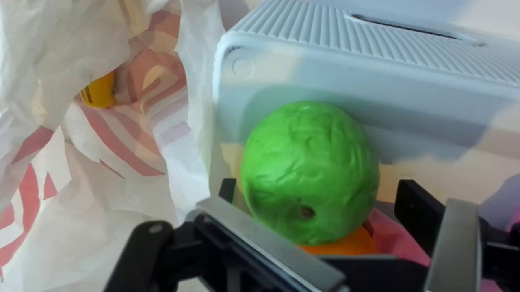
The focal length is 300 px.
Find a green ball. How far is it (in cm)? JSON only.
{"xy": [309, 171], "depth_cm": 13.8}
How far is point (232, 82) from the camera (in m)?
0.183
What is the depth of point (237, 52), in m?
0.171
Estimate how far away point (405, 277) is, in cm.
8.6
